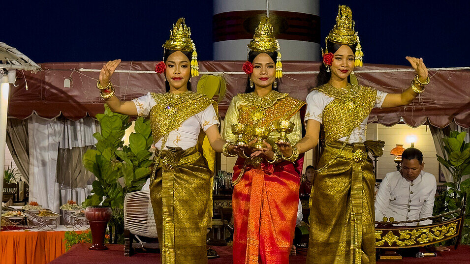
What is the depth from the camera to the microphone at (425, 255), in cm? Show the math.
Edges: (415, 254), (436, 254)
Real span parallel to the image plane ≈ 20.2 cm
Span in the image = 436 − 415 = 21 px
Focal length ≈ 630 px
Distance from the camera = focal length × real span / span in the image = 630 × 20.2 / 21 = 606.0 cm
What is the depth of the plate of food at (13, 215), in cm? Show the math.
Edges: (2, 216), (24, 216)
Real span parallel to the image plane ≈ 26.2 cm
Span in the image = 24 − 2 = 22 px
Distance from the camera = focal length × real span / span in the image = 630 × 26.2 / 22 = 750.3 cm
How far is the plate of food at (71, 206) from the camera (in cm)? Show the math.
Edges: (61, 205), (81, 208)
Real span parallel to the image plane ≈ 24.4 cm
Span in the image = √((81 − 61)² + (208 − 205)²) = 20 px
Distance from the camera = focal length × real span / span in the image = 630 × 24.4 / 20 = 768.6 cm
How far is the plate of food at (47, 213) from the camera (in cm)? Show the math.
Edges: (36, 214), (59, 214)
Real span parallel to the image plane ≈ 26.1 cm
Span in the image = 59 − 36 = 23 px
Distance from the camera = focal length × real span / span in the image = 630 × 26.1 / 23 = 714.9 cm
